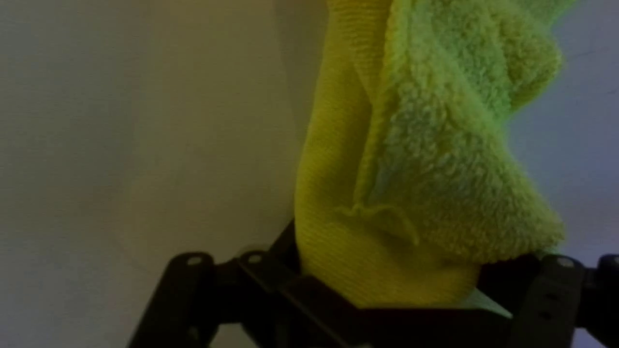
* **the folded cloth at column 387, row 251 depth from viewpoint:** 130 mm.
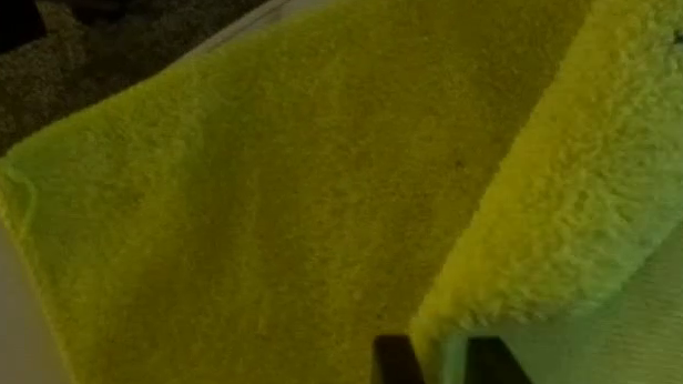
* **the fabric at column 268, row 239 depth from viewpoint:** 236 mm.
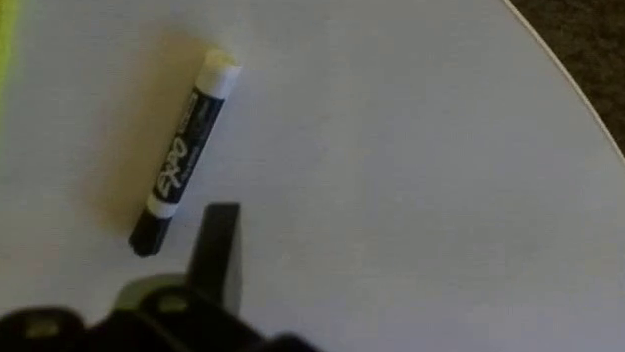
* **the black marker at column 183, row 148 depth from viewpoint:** 375 mm.
